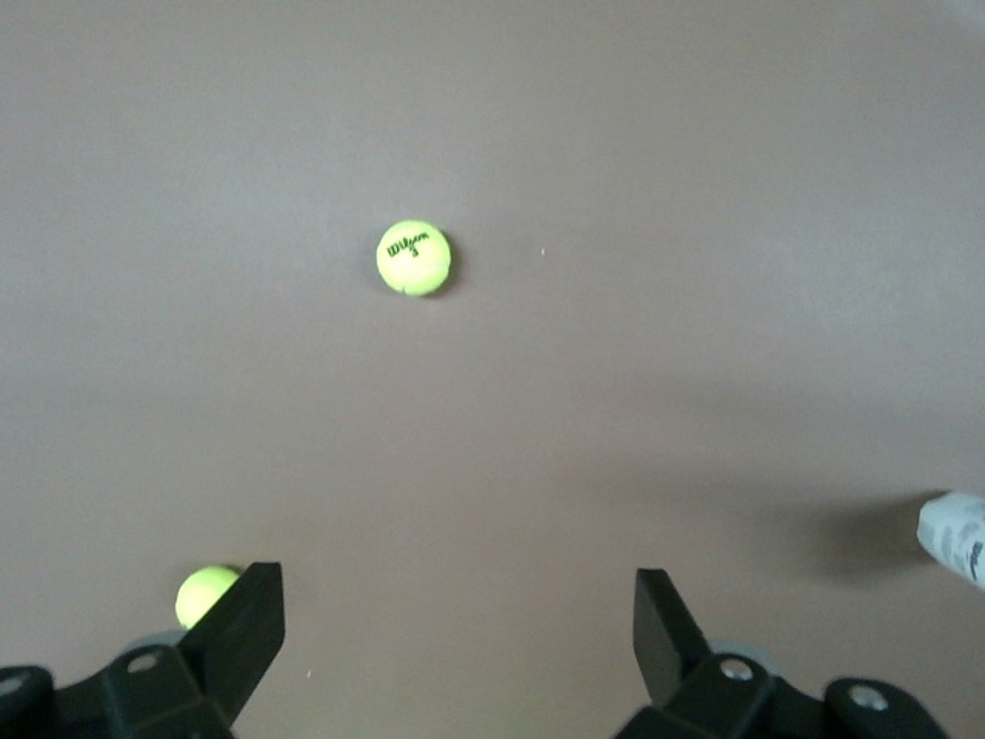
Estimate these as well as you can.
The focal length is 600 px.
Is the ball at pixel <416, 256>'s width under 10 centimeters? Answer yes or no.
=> Yes
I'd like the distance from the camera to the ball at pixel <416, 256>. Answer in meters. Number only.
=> 0.534
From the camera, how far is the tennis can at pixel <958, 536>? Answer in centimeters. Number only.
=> 53.5
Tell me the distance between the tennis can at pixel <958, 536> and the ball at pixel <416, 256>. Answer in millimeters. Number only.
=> 551
